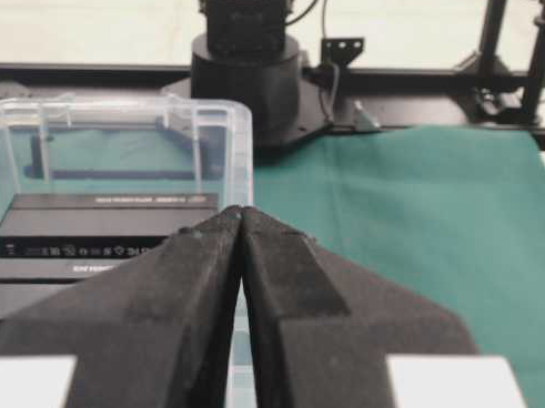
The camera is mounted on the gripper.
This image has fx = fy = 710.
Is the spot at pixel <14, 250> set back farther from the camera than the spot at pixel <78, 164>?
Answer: no
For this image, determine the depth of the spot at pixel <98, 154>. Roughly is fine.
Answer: about 505 millimeters
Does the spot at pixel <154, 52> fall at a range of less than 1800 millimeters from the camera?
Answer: no
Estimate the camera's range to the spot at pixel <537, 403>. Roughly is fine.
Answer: about 483 millimeters
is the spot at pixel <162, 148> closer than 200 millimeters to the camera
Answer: no
